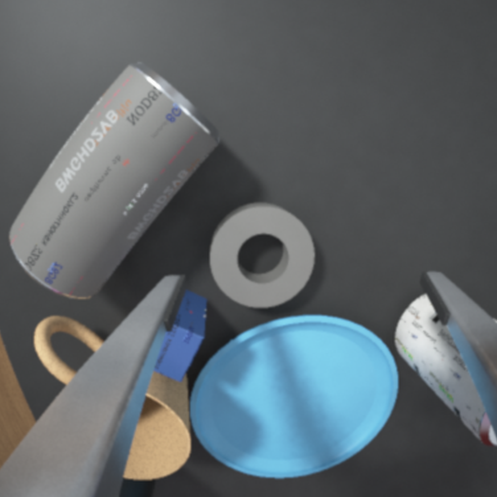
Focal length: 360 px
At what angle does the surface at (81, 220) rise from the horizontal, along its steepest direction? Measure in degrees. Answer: 11°
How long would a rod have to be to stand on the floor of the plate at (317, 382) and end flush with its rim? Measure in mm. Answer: 9 millimeters
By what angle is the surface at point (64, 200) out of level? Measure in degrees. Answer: 12°
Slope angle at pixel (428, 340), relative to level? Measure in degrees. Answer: 90°
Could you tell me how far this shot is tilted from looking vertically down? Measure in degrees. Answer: 15°
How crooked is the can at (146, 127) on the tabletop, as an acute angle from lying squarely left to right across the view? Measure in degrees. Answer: 49°
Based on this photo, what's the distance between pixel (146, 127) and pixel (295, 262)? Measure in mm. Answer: 121 millimeters
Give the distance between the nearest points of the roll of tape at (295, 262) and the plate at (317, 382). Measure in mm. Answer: 15 millimeters
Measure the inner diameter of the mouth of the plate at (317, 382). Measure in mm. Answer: 159 millimeters
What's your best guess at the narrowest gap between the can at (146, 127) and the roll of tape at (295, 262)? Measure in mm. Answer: 35 millimeters
